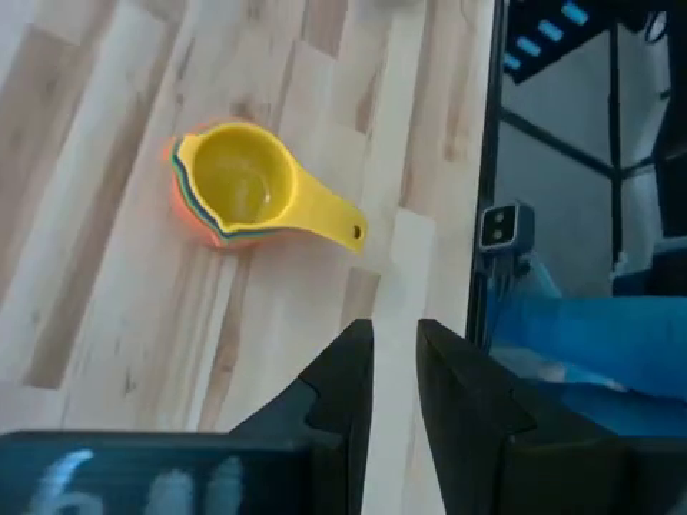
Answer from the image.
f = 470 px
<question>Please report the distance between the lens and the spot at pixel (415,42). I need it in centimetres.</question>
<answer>48.7</answer>
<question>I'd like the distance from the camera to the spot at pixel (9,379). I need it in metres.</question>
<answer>0.281</answer>
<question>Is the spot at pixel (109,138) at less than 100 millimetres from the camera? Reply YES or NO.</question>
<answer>NO</answer>
